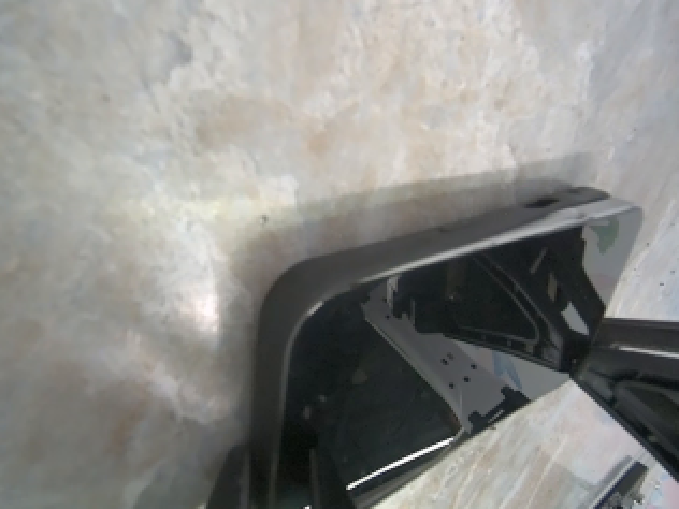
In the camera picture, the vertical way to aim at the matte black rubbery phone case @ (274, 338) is up.
